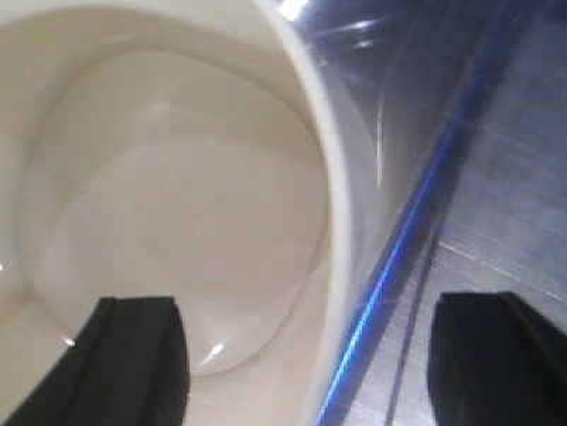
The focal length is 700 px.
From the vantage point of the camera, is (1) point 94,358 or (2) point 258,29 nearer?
(1) point 94,358

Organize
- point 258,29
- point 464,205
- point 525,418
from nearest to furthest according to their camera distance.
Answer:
point 525,418 → point 258,29 → point 464,205

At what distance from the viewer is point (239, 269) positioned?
0.640 feet

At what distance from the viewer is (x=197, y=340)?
199mm

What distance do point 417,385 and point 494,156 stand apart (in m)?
0.060

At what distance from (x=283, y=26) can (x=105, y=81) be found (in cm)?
11.3

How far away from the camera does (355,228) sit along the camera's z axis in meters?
0.189

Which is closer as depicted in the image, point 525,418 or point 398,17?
point 525,418

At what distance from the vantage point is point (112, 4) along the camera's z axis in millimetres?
170

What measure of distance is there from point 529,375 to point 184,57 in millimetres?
137

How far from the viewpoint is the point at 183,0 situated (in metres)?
0.151

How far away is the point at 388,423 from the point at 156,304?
9.6 centimetres

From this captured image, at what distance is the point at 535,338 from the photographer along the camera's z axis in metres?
0.095

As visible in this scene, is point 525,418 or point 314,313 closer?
point 525,418

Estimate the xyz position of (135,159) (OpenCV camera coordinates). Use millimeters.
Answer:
(-43, -16, 205)

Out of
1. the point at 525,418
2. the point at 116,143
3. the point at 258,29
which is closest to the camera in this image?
the point at 525,418

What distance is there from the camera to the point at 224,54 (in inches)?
7.31

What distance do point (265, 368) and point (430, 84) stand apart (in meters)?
0.085

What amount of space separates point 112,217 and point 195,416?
6.3 cm

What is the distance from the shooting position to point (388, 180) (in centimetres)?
17.8

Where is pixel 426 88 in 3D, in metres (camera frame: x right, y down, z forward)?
(0.036, -0.031, 0.174)

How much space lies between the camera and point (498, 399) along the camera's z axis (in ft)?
0.281

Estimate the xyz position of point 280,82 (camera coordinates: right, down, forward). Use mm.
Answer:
(-1, -34, 181)
